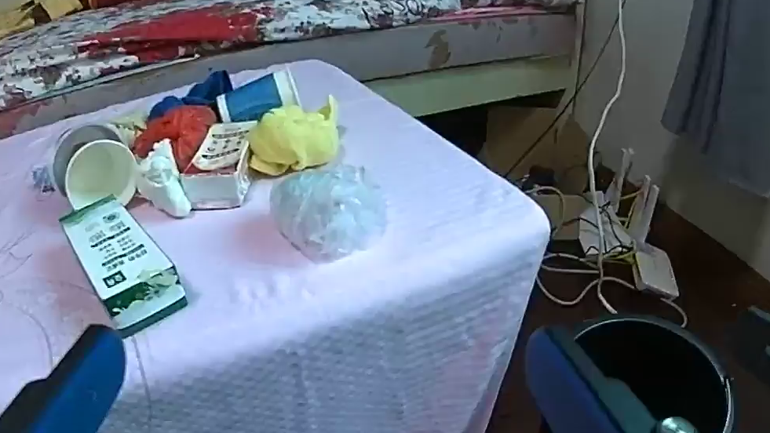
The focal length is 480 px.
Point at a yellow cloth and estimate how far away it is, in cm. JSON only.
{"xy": [289, 140], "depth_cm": 42.4}
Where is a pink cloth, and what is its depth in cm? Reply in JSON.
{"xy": [306, 405], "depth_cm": 32.9}
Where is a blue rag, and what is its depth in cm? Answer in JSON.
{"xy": [206, 90], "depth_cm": 56.6}
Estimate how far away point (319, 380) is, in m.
0.322
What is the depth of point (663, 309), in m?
0.771
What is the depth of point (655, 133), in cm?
93.7
